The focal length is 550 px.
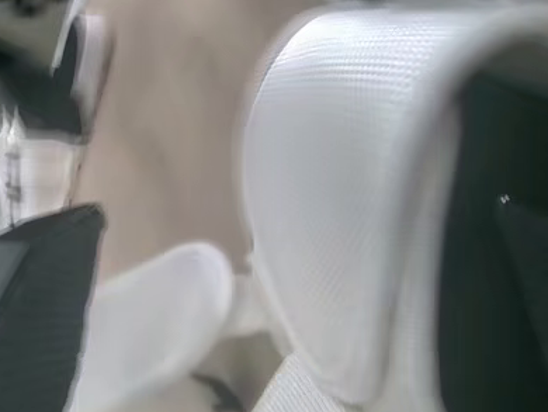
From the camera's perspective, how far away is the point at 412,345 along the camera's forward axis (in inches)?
3.71

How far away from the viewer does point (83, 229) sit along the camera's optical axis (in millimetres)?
91

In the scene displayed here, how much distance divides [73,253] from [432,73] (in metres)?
0.06

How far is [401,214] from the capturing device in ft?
0.30

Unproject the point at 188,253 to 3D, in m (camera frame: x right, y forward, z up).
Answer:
(-0.028, 0.183, -0.016)

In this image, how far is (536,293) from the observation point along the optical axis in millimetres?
86

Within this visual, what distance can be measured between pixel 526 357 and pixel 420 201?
3.0cm

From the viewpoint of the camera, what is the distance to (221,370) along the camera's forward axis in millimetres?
221

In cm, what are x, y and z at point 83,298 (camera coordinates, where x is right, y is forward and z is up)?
(-3.1, 9.0, -1.5)

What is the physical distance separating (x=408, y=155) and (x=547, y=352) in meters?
0.04

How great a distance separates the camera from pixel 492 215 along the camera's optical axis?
0.09 m

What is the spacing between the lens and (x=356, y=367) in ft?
0.33

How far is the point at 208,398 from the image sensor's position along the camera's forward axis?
220mm

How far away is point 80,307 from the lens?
8.8cm

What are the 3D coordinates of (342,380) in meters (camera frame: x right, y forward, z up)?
(0.013, 0.106, -0.033)
